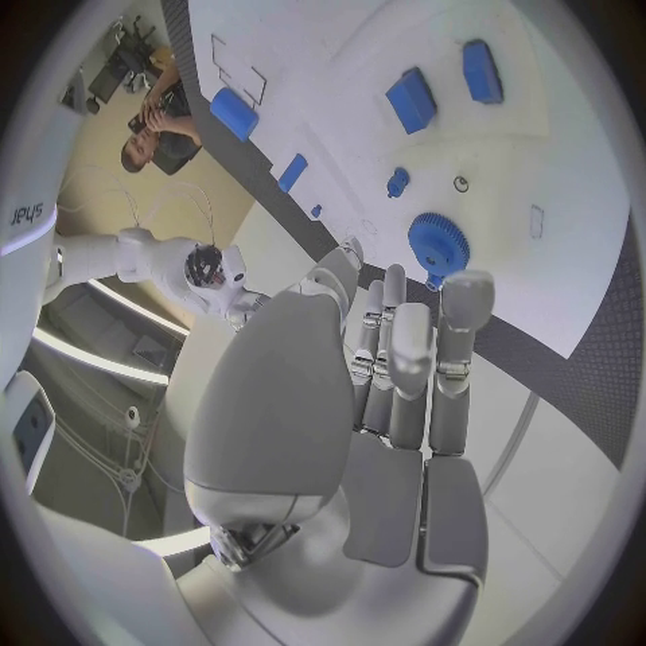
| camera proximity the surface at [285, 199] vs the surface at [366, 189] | The surface at [366, 189] |
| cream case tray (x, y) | Not in frame |
